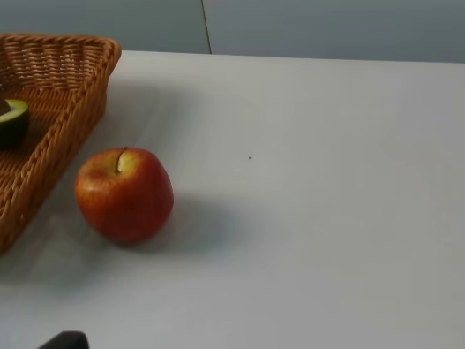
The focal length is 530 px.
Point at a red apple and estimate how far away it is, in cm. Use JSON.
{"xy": [124, 193], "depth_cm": 43.2}
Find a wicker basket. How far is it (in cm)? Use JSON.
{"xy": [62, 92], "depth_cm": 61.5}
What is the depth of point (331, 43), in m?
0.744
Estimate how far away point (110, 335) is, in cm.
41.6
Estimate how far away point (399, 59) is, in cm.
73.9
